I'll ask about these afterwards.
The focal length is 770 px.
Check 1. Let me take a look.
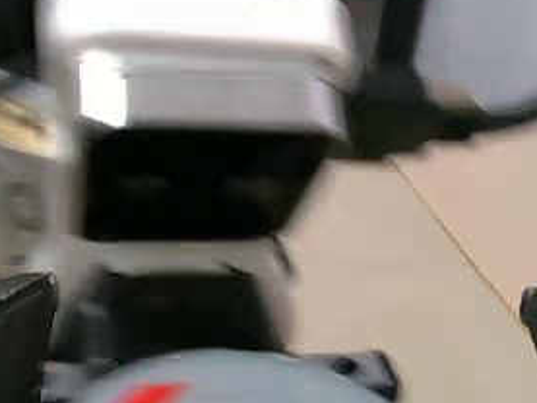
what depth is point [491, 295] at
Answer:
48.6 cm
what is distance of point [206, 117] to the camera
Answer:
11.1 cm
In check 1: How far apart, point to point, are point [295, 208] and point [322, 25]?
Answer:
3.4 cm
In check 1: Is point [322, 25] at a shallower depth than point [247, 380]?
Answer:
no
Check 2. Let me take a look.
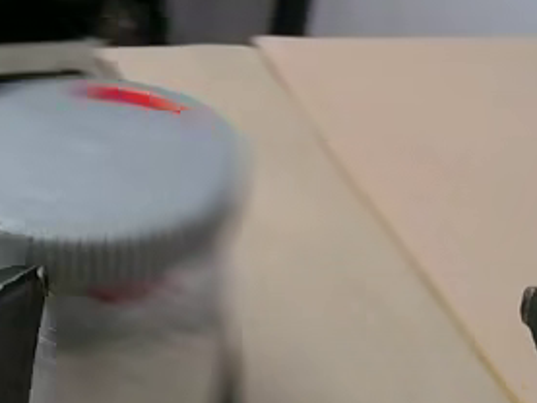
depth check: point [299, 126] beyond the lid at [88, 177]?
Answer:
yes
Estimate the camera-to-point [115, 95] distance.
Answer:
14.8 cm
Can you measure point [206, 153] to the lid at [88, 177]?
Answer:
2.2 cm
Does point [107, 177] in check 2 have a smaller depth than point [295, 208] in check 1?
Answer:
yes
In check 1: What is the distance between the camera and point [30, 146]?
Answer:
20.5 cm
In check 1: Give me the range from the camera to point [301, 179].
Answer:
13.1 cm
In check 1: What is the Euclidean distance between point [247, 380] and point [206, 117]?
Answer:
3.9 cm
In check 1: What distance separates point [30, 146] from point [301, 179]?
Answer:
10.3 cm
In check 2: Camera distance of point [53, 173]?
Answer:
11.6 cm
